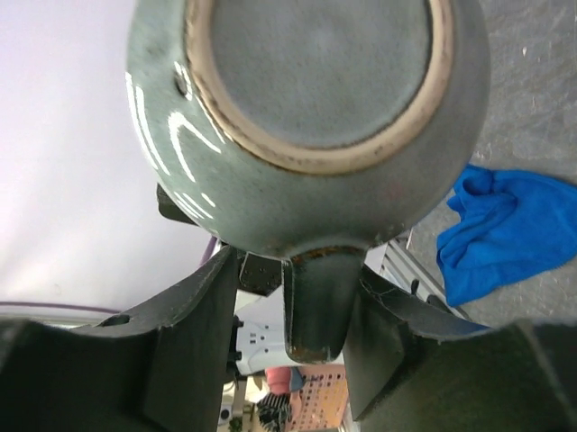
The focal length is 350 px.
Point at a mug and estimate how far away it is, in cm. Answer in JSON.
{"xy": [309, 126], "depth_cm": 6.8}
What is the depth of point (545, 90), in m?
0.433
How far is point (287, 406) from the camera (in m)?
0.906
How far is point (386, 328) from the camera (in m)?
0.074
